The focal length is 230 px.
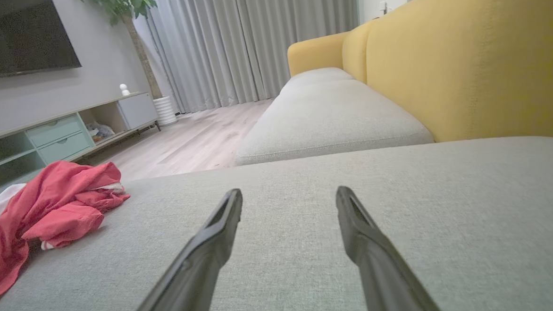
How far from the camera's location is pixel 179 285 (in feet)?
0.201

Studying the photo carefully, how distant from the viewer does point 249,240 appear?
0.252m

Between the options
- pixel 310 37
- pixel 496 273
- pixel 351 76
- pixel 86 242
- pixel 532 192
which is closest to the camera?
pixel 496 273

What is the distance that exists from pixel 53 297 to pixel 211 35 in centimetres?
397.0

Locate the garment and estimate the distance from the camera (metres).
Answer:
(45, 209), 0.344 metres

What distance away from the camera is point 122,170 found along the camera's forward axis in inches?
76.31

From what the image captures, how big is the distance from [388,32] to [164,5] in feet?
12.067

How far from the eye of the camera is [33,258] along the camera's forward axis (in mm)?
319

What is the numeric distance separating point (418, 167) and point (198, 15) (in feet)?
13.233

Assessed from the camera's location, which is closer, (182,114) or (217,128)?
(217,128)

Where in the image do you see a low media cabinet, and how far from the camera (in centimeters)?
(64,130), 195.7 centimeters

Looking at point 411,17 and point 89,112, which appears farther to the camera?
point 89,112

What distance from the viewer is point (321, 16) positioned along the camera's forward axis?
11.056ft

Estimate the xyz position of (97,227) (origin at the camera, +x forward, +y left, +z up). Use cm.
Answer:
(35.4, 27.5, -11.1)

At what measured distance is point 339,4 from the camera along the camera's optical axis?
10.785 feet

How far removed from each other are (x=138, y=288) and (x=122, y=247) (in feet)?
0.297

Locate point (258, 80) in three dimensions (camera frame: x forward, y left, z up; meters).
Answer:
(3.797, 0.273, 1.172)

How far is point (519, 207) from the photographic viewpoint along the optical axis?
217 mm

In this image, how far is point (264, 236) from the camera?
25.4 centimetres
